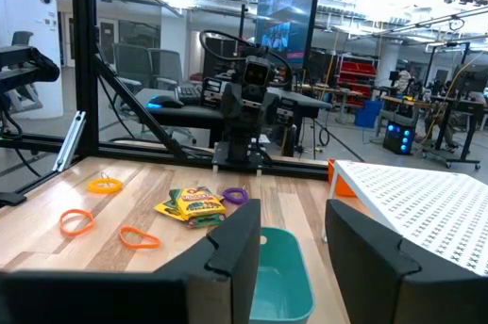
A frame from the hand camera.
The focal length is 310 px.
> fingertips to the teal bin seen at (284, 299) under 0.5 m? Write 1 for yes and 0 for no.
1
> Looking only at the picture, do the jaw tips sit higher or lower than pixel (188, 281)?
higher
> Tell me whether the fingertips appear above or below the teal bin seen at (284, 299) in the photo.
above
